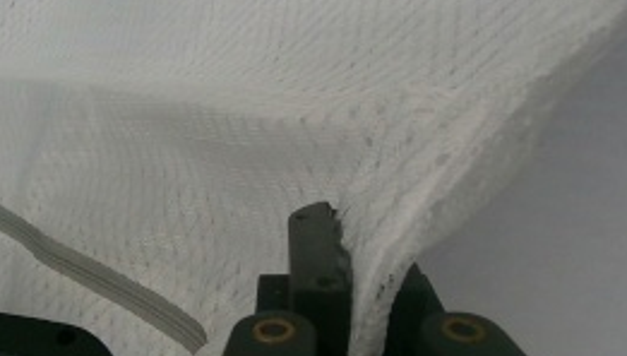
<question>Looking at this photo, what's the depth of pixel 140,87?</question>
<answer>It's about 23.6 cm away.</answer>
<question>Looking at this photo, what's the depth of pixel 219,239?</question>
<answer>It's about 18.7 cm away.</answer>
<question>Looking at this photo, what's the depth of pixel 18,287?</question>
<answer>It's about 20.9 cm away.</answer>
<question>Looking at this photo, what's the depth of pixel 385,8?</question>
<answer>It's about 20.2 cm away.</answer>
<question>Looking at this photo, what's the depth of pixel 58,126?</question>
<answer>It's about 25.1 cm away.</answer>
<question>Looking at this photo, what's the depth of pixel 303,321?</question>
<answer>It's about 7.5 cm away.</answer>
